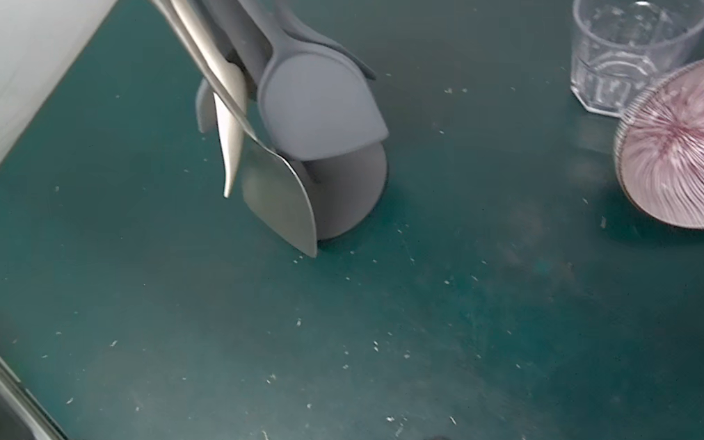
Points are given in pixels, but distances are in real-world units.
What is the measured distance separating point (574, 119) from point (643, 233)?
4.31 inches

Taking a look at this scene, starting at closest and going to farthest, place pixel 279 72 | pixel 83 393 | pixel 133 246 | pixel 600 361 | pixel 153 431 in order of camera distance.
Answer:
pixel 279 72 < pixel 600 361 < pixel 153 431 < pixel 83 393 < pixel 133 246

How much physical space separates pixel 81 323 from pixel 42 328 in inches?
2.29

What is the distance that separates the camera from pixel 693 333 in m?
0.38

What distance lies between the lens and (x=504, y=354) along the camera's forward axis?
397 mm

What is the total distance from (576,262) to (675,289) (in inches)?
2.35

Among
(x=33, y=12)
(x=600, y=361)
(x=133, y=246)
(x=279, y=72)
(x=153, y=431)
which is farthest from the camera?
(x=33, y=12)

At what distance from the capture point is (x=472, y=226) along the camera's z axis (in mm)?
446

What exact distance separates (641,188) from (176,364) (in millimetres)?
410

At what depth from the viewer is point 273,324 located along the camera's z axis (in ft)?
1.45

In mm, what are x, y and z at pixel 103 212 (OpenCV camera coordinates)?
(-320, -9, 552)

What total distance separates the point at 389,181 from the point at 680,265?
0.22 meters

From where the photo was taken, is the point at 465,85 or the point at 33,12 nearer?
the point at 465,85

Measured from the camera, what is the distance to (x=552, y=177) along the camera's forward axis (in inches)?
17.70

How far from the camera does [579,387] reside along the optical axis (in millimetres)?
378

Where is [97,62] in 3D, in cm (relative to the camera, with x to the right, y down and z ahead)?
(-41.8, -24.4, 69.4)

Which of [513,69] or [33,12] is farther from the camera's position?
[33,12]

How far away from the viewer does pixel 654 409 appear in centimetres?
36.6

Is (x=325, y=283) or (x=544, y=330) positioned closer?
(x=544, y=330)

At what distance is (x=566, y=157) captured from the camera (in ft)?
1.50

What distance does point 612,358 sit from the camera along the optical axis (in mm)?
383

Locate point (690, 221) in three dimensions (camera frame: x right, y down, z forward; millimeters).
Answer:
(232, 0, 397)

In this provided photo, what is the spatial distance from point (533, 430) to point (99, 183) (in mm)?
536
